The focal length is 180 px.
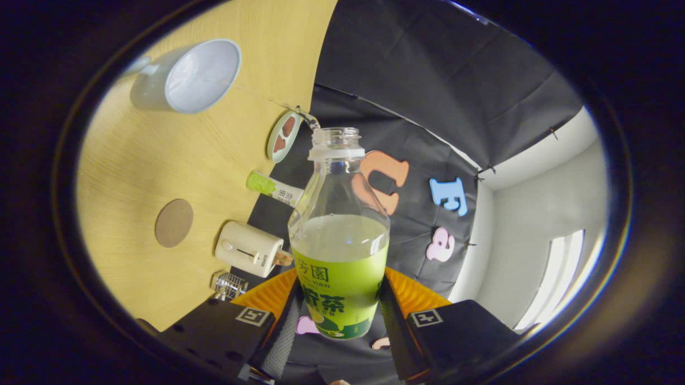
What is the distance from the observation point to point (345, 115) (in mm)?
870

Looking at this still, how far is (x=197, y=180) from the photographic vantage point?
0.287 meters

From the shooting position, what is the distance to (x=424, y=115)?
882 millimetres

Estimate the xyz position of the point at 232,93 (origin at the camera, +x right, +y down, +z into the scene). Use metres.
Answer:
(-0.211, -0.220, 0.241)

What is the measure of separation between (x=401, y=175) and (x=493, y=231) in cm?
191.2

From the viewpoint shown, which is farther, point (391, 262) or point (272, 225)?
point (391, 262)

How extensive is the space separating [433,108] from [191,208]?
1.168 meters

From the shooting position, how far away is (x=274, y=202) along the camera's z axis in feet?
2.532

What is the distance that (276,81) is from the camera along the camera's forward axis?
0.366 m

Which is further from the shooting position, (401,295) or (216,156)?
(216,156)

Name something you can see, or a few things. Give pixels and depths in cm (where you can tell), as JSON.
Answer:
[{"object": "cream toaster", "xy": [250, 249], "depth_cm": 44.6}, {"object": "small wire rack", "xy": [228, 284]}, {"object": "bottle", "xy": [339, 253], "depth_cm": 8.9}, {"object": "small plate", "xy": [283, 136], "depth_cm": 67.7}]

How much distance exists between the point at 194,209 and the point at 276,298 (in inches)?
15.22

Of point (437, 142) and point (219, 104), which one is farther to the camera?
point (437, 142)

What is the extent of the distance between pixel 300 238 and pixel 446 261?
1330 millimetres

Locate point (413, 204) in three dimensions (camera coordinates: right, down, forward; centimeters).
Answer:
(41.4, 7.6, 98.2)

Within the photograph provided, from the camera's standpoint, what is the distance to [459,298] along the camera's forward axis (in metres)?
1.223

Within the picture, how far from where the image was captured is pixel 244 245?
447mm

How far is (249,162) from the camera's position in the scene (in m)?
0.564
